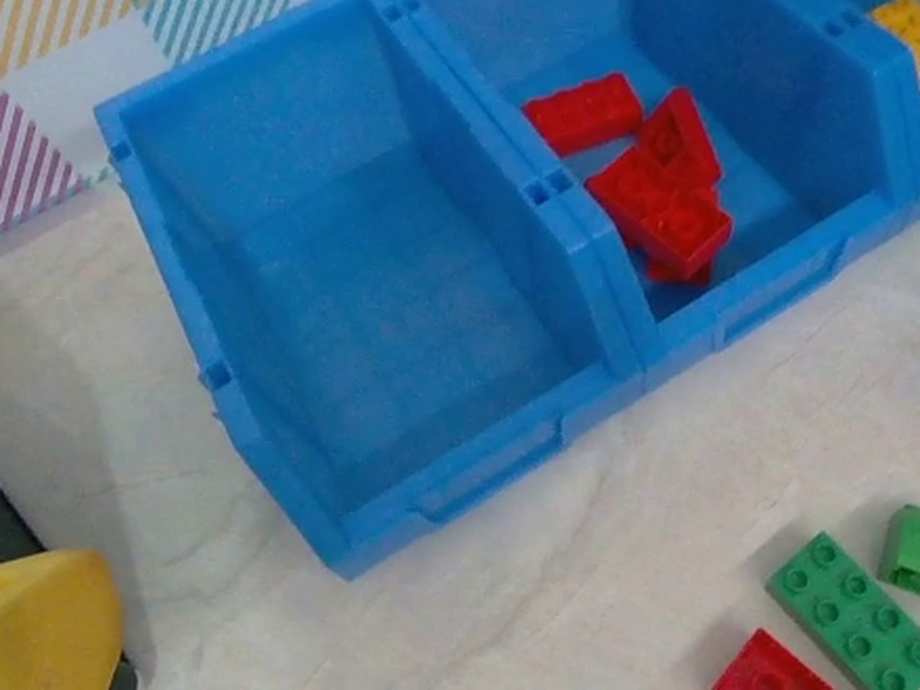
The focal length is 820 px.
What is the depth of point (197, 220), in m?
0.42
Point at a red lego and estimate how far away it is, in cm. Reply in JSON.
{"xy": [588, 113], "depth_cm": 46.9}
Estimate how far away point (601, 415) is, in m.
0.37
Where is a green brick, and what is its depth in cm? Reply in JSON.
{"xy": [820, 588], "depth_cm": 33.0}
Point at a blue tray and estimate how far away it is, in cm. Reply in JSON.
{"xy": [412, 306], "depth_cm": 43.9}
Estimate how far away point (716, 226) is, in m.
0.39
